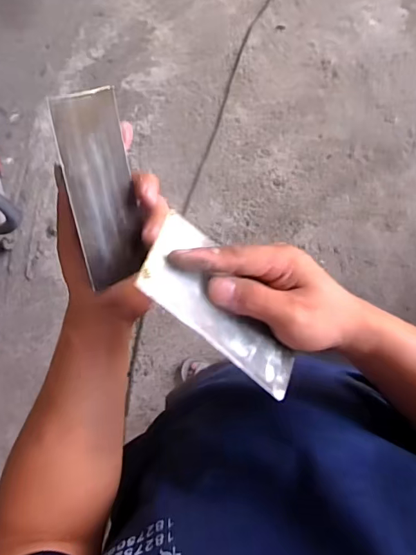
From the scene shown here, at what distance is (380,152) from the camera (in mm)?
1398

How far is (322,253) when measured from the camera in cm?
140.4

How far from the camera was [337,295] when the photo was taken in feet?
1.04

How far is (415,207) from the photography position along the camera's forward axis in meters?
1.38

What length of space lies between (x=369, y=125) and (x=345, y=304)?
1275 millimetres

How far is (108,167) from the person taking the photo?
0.33 metres

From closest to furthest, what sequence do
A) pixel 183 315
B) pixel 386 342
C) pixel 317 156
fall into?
pixel 183 315
pixel 386 342
pixel 317 156

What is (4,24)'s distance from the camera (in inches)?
58.78

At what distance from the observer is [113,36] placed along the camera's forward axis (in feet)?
4.84

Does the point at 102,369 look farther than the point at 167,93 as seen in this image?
No

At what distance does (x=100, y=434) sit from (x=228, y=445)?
0.344 ft

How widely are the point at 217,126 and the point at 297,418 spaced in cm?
124.7

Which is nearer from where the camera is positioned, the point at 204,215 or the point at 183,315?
the point at 183,315

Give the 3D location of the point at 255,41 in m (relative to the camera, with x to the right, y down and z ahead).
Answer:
(0.157, -0.771, 1.439)

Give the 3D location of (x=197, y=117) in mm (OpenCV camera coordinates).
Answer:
(-35, -524, 1442)

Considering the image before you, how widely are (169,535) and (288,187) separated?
126.2cm

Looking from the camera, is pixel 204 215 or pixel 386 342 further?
pixel 204 215

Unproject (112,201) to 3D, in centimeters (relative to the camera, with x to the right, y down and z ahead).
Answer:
(-7.2, -5.7, 33.1)

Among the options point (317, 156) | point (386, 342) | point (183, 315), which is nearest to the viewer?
point (183, 315)

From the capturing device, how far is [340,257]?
54.78 inches

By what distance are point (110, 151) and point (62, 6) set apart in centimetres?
146.2

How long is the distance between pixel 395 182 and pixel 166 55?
2.811 ft

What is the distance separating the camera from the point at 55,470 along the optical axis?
345mm
